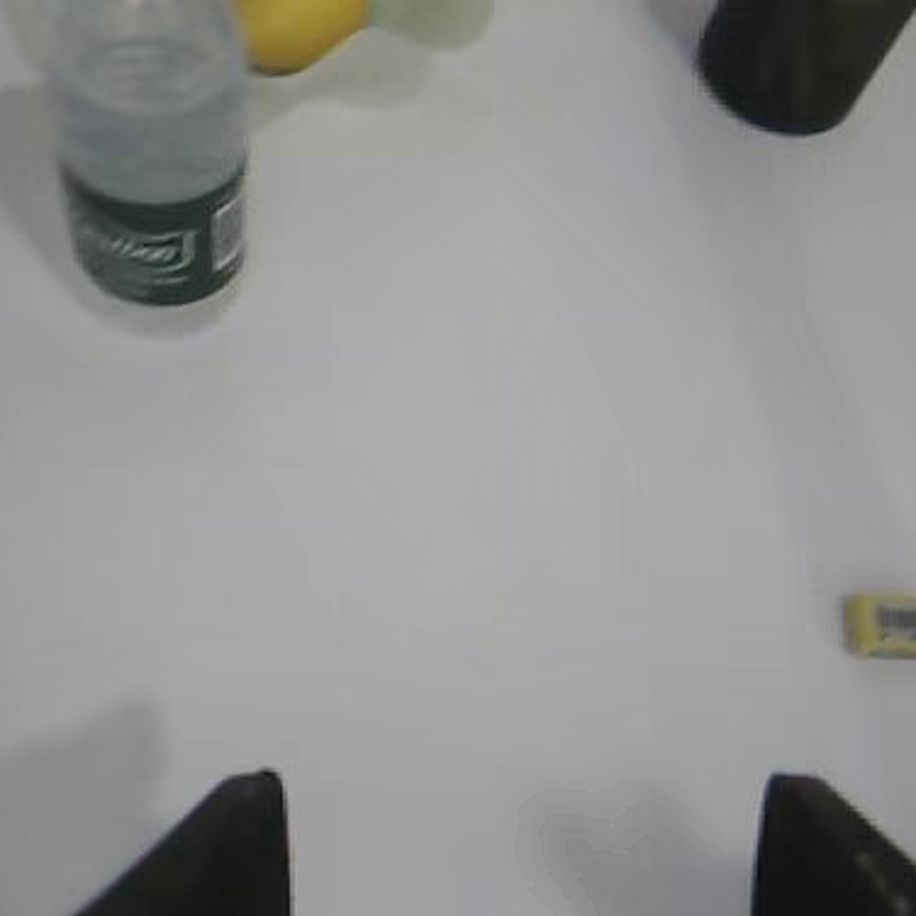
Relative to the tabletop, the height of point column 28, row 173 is 0 centimeters.
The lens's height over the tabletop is 38 centimeters.
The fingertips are 26 centimeters off the tabletop.
